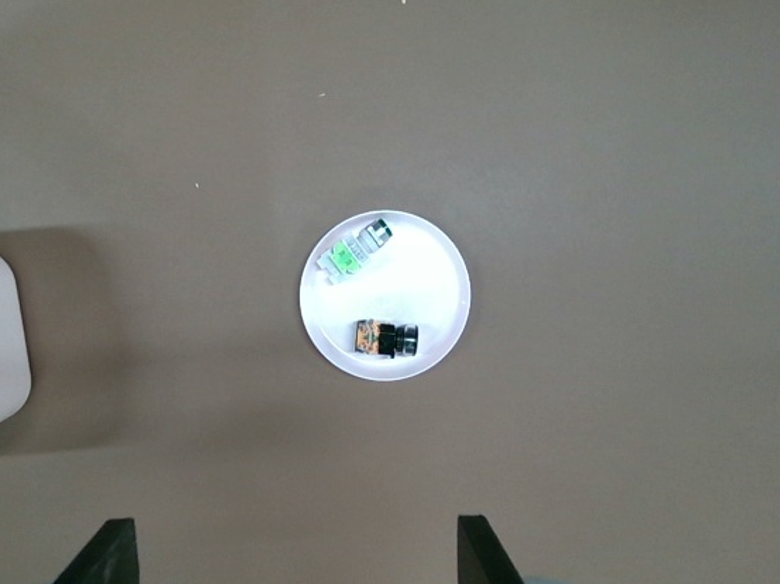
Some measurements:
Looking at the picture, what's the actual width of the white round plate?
7 inches
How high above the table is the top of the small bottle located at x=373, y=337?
1 inch
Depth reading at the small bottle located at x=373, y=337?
23 inches
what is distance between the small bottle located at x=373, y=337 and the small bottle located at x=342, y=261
3 inches
